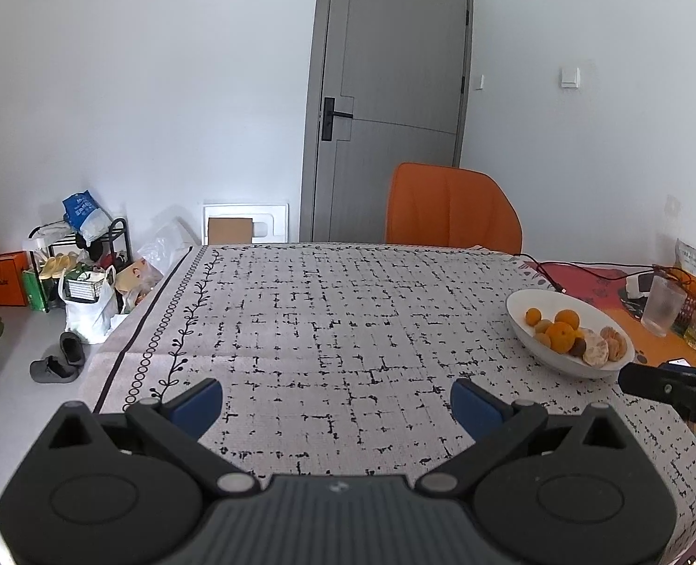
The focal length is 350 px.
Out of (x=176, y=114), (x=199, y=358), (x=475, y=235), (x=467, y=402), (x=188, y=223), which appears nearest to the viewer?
(x=467, y=402)

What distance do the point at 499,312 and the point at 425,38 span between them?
1.761m

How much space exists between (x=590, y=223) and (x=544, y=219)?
26.1 cm

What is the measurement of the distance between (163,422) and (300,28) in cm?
190.8

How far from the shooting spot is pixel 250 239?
1.791 metres

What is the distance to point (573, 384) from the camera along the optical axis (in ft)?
1.108

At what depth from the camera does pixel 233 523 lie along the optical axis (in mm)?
44

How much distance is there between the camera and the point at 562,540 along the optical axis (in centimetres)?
3.6

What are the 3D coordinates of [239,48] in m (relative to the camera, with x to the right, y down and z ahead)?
(-0.539, -1.200, 1.406)

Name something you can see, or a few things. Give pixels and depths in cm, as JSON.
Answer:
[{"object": "shoe rack", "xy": [83, 258], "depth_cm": 150.0}]

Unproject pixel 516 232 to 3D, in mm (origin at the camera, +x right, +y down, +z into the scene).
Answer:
(524, -160, 983)

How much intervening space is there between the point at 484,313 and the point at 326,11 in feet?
5.719

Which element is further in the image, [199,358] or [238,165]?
[238,165]

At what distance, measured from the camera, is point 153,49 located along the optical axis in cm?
129.0

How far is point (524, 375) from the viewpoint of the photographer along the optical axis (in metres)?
0.353

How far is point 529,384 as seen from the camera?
0.337 metres

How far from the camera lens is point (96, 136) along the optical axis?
141.0 centimetres

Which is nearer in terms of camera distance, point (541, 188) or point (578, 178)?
point (578, 178)
